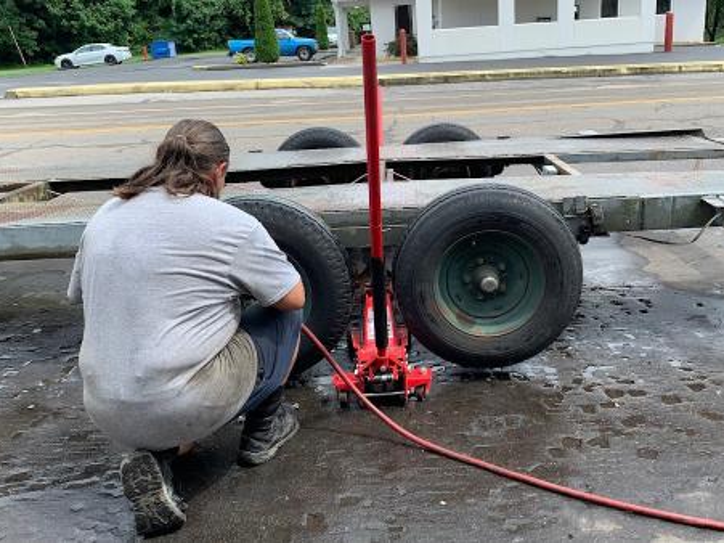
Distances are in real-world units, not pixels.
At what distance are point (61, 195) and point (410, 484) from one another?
163 inches

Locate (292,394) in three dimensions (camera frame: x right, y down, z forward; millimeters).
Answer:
(-341, 609, 4050)

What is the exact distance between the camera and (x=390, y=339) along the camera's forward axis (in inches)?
152

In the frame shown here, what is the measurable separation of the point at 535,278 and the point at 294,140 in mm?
3370

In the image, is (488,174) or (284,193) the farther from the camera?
(488,174)

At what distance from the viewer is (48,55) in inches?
2183

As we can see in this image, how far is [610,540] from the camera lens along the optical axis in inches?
109

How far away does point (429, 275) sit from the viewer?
3.75 meters

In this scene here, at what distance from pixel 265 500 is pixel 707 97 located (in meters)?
14.1

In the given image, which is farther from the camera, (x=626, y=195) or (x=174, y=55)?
(x=174, y=55)

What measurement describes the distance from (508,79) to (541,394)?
1900 centimetres

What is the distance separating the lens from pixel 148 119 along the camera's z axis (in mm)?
15958

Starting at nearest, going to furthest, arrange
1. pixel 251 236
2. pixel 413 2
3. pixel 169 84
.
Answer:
pixel 251 236, pixel 169 84, pixel 413 2

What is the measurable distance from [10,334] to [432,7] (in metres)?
28.0

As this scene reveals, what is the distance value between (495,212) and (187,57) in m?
53.8

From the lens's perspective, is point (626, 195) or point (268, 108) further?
point (268, 108)

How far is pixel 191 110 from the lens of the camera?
17.7 metres

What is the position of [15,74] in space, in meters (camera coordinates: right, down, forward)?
(-17.37, -9.86, 41.60)

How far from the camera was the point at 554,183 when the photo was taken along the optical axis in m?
4.43

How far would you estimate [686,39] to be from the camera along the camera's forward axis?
35457 millimetres

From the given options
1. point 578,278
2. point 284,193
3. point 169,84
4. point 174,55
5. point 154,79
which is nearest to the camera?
point 578,278

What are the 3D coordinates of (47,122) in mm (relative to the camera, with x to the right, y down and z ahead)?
(-6255, -2956, 16483)

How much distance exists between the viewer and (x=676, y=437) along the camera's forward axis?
3376mm
